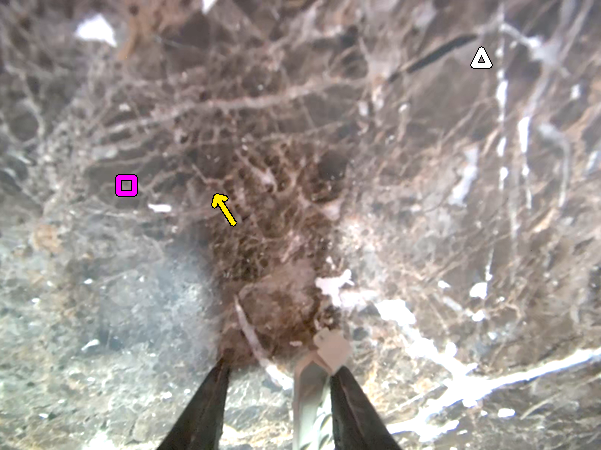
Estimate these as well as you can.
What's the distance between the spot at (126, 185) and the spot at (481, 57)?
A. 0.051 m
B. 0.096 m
B
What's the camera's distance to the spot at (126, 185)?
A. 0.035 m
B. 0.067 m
B
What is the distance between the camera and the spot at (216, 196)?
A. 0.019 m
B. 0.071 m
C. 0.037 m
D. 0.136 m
B
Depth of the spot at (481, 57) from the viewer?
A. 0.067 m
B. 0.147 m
A
